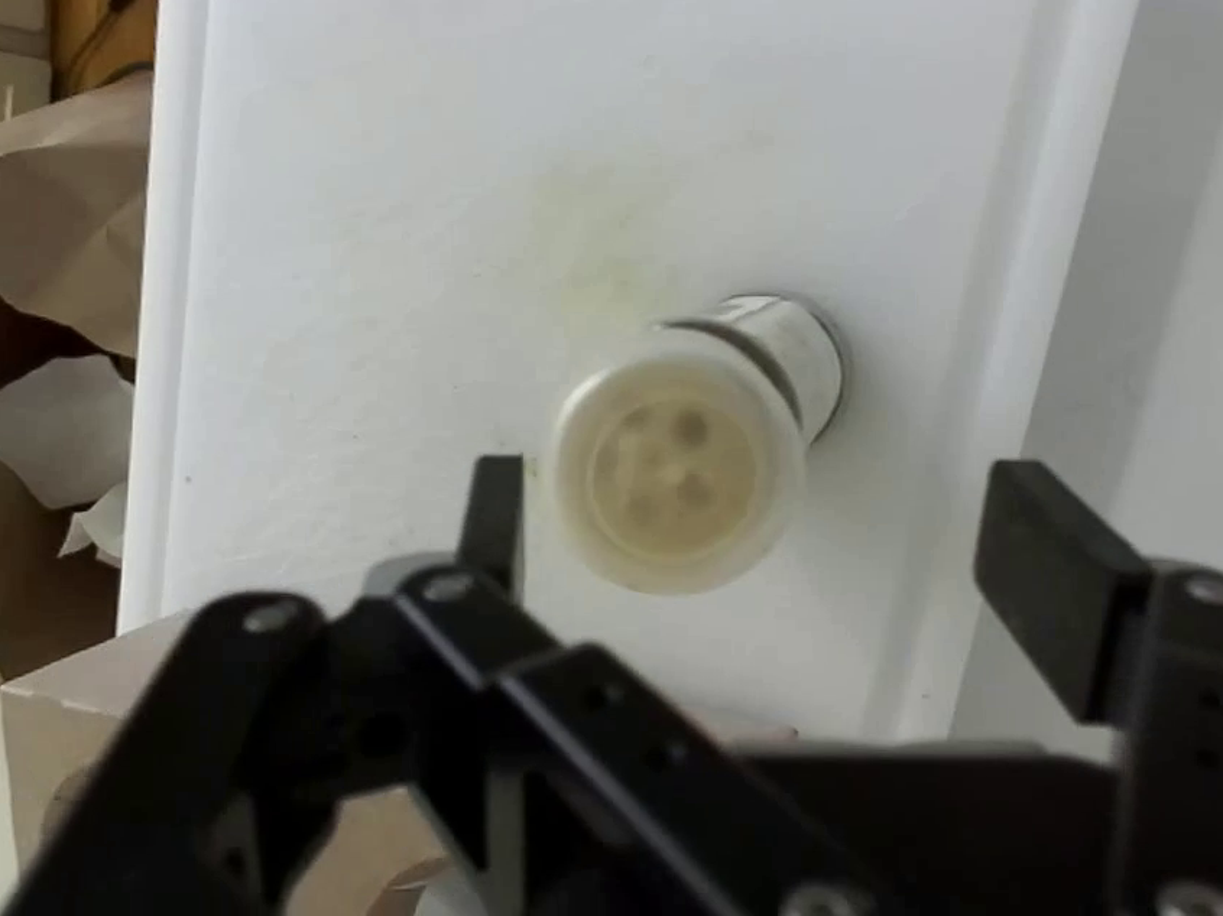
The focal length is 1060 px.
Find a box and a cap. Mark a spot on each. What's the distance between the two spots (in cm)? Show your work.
Box: pixel (68, 714), depth ≈ 29.6 cm
Cap: pixel (677, 477), depth ≈ 17.7 cm
Difference in the image plane ≈ 17.3 cm
Depth difference = 29.6 − 17.7 = 11.9 cm
Total distance = √(difference in the image plane² + depth difference²) = √(17.3² + 11.9²) = 21.0 cm
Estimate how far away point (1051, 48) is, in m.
0.247
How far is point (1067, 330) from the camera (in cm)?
28.6
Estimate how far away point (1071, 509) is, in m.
0.141
